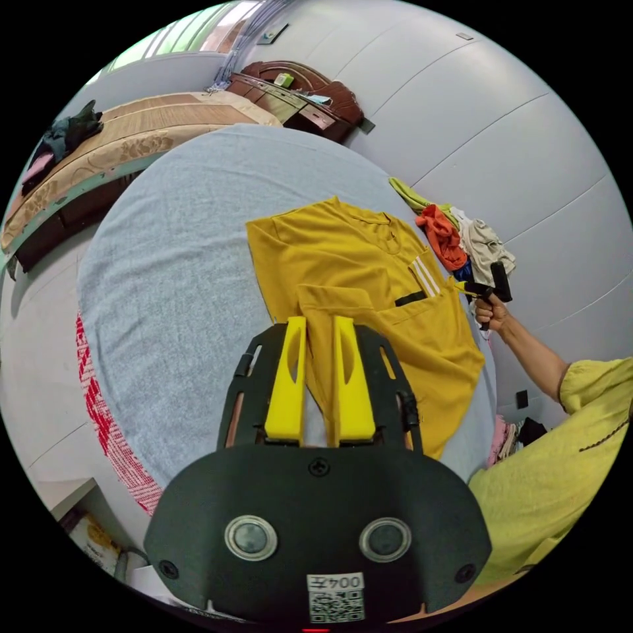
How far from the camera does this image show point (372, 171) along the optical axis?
0.64 m

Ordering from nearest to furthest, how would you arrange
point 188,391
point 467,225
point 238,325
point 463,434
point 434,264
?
point 188,391, point 238,325, point 463,434, point 434,264, point 467,225

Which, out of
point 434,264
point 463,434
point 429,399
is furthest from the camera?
point 434,264

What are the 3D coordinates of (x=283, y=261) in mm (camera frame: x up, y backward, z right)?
(79, -225, -46)

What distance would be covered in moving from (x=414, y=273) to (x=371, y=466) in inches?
17.79

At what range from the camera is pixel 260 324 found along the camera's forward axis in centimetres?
18.8

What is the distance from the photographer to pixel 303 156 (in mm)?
374

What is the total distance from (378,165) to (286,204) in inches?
51.60

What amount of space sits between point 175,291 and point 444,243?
2.876ft

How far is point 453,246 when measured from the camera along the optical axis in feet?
2.08

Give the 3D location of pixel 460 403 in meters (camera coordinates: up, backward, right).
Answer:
(-0.194, -0.350, 0.343)

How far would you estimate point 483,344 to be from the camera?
716mm

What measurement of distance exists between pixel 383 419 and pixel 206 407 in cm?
14.7

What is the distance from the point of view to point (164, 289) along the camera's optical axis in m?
0.14

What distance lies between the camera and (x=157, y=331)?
0.427 feet

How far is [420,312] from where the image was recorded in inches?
13.63

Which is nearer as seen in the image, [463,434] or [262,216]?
[262,216]

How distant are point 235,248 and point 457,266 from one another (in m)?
0.84

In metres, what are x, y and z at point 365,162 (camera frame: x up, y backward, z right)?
(0.760, -0.663, 0.214)

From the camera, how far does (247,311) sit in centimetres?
18.5

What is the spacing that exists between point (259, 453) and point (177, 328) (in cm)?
15.1

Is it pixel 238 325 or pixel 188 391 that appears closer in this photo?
pixel 188 391

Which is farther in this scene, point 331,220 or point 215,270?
point 331,220
